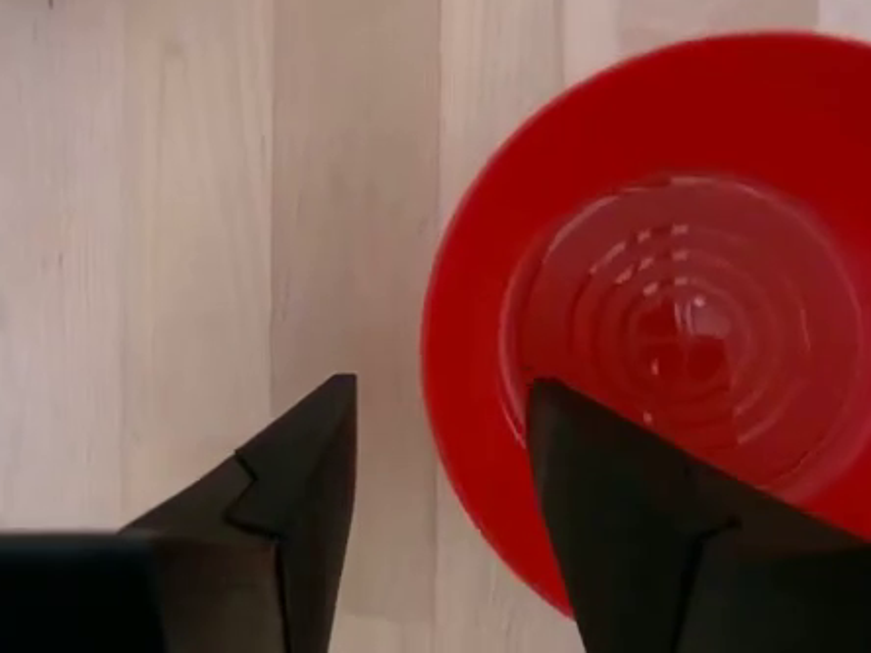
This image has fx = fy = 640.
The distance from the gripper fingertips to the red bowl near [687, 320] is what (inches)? approximately 2.9 in
